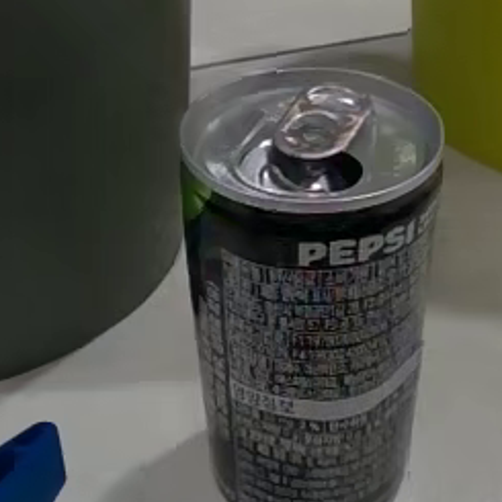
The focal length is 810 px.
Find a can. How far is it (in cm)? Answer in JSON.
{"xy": [308, 234], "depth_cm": 14.3}
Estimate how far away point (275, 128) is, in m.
0.16
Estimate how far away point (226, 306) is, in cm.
15.9
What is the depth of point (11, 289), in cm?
21.9
